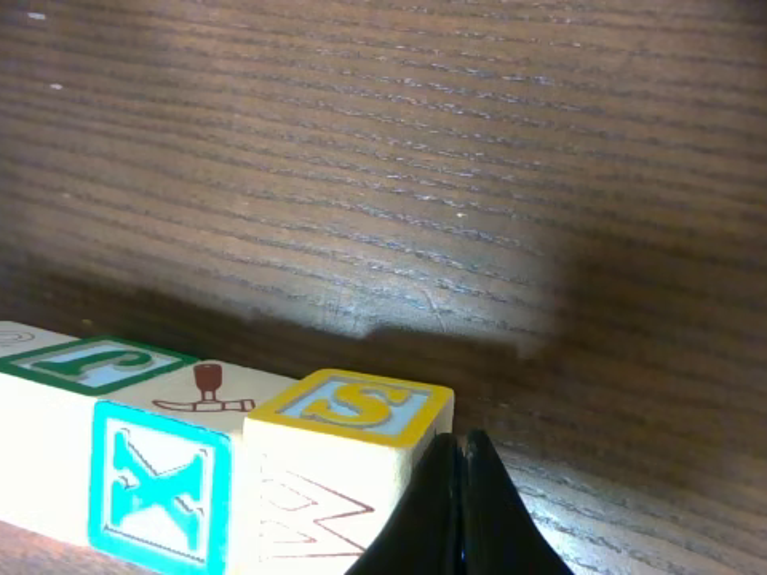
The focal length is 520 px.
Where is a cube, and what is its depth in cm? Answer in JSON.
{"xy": [42, 385], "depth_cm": 9.6}
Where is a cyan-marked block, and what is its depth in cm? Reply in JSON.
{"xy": [162, 457], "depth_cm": 8.9}
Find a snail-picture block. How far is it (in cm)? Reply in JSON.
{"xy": [341, 433], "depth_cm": 8.1}
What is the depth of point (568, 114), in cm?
9.8
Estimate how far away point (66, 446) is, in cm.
9.5
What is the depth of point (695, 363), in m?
0.10
